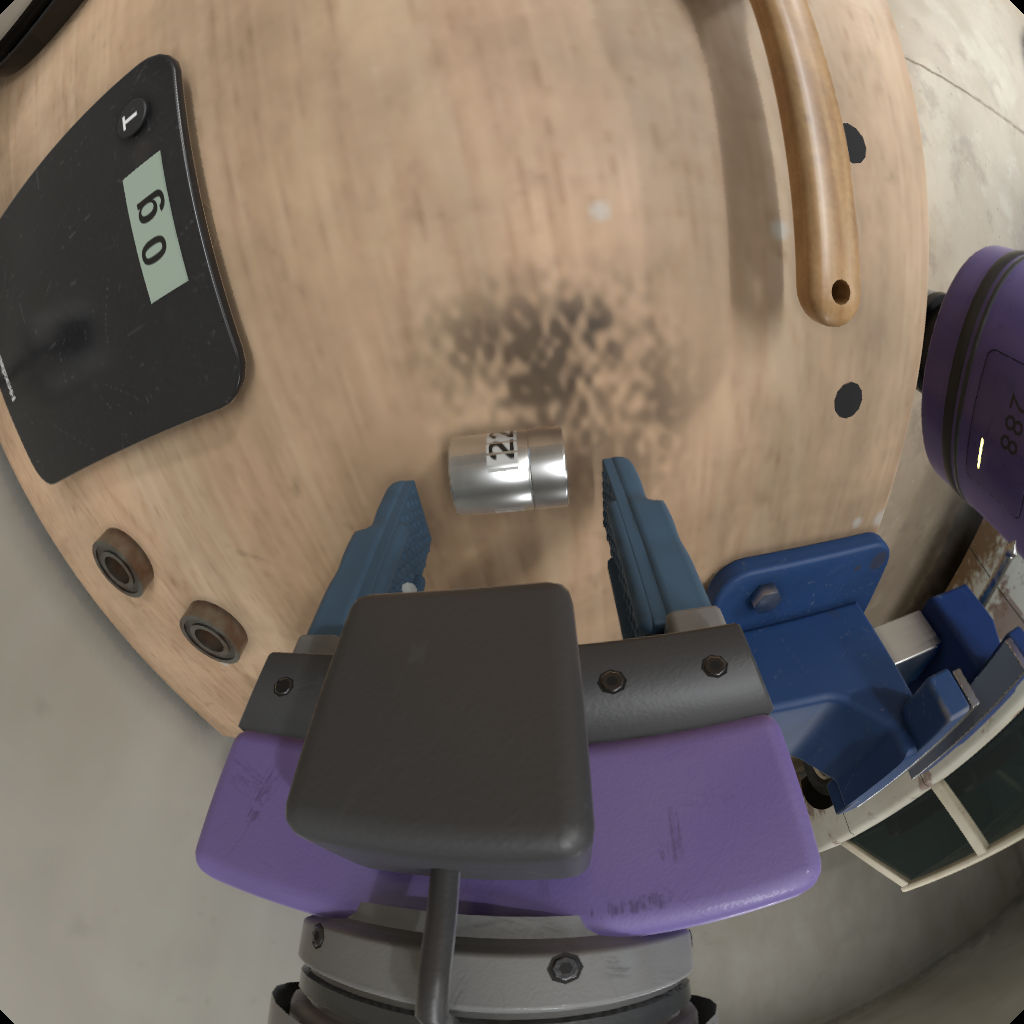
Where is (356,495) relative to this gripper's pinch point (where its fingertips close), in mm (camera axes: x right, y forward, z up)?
(-72, 32, 3)

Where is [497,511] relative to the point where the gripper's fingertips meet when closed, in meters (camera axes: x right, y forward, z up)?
(-0.005, 0.003, -0.004)

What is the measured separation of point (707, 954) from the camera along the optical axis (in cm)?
182.9

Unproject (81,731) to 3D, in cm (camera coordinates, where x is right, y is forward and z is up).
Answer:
(-39.4, 21.3, -20.1)

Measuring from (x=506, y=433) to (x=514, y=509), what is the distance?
0.028 meters

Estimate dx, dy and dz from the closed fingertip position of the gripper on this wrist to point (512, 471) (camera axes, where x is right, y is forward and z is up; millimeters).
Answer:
(0, -9, 10)

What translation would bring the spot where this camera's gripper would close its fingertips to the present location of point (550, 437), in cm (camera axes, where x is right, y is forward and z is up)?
(1.4, -0.7, 2.2)

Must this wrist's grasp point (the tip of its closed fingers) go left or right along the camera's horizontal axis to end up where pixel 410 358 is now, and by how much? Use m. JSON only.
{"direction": "left", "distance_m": 0.039}

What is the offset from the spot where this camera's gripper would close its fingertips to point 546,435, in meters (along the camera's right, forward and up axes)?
(0.013, -0.006, 0.023)

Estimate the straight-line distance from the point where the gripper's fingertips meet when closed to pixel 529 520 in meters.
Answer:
0.040

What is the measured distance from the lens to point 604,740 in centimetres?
5.7

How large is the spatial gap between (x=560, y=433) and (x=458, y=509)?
0.046 meters

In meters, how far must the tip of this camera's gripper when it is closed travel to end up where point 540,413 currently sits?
0.037

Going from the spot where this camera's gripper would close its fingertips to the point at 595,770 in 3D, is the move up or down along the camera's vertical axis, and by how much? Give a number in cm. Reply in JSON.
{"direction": "down", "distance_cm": 4.0}

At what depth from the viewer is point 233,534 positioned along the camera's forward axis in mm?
205

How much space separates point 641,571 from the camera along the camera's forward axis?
9.9cm

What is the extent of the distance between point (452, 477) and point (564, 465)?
40 millimetres

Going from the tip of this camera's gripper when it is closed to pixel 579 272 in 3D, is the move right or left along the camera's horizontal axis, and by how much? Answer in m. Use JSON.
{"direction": "right", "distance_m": 0.024}

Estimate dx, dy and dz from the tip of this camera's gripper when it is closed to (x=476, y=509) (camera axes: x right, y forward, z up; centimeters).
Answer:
(-1.3, 0.0, -0.3)

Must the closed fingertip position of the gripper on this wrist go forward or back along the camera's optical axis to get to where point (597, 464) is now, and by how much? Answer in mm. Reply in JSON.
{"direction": "forward", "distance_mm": 20}
